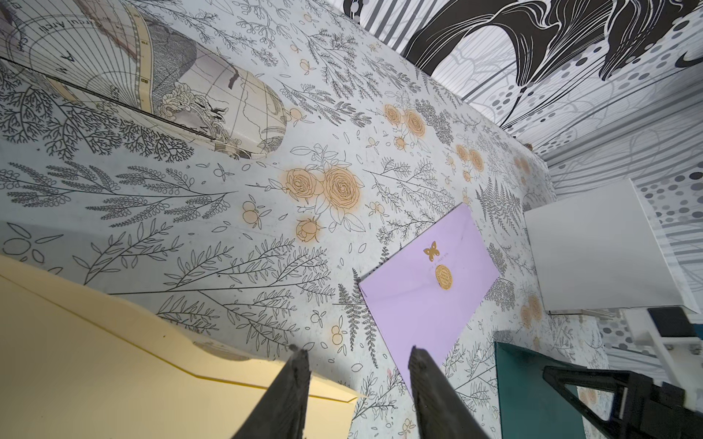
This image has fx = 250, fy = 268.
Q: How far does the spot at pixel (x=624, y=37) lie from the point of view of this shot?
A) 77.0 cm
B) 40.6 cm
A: B
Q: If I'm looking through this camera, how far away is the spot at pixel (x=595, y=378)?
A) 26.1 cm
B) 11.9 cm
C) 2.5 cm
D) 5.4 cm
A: A
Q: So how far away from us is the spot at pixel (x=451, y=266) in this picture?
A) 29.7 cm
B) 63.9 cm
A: A
